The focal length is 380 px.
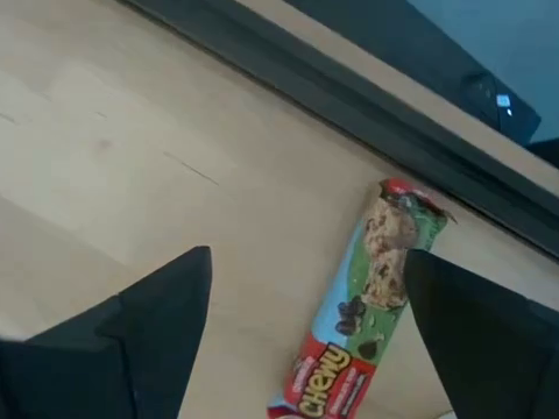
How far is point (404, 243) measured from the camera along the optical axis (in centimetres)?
16.5

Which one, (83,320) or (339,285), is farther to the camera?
(339,285)

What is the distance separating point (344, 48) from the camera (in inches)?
6.63

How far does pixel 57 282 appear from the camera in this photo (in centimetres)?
17.2

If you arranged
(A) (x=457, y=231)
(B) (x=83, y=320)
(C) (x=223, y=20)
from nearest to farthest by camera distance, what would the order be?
(B) (x=83, y=320) → (C) (x=223, y=20) → (A) (x=457, y=231)

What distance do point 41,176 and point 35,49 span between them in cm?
5.8

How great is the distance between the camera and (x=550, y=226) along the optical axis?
168mm

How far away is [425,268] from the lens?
9.5 cm

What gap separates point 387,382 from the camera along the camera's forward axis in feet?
0.59

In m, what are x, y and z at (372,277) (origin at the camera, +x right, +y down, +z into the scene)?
(0.040, 0.030, 0.165)

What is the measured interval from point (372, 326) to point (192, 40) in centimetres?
15.2

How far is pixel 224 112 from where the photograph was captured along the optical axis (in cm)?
17.4

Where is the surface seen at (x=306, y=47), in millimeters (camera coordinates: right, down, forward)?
(12, -68, 159)

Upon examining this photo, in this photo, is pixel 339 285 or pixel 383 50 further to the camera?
pixel 383 50

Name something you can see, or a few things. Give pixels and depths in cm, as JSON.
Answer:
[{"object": "dark metal frame rail", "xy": [391, 105], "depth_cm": 16.2}]

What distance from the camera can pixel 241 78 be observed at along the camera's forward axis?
174 millimetres

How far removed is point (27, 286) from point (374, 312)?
0.16 meters

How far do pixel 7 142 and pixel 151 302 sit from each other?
147mm
